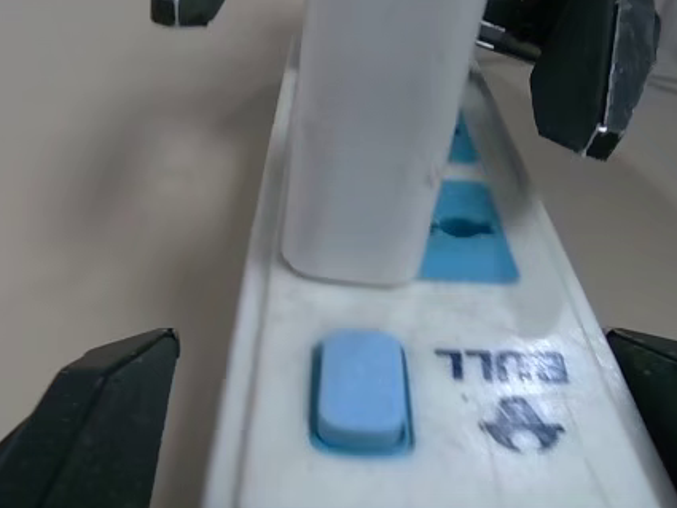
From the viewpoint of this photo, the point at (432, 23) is 8.3 cm away.
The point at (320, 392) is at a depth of 8.4 cm.
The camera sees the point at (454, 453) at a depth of 8.0 cm.
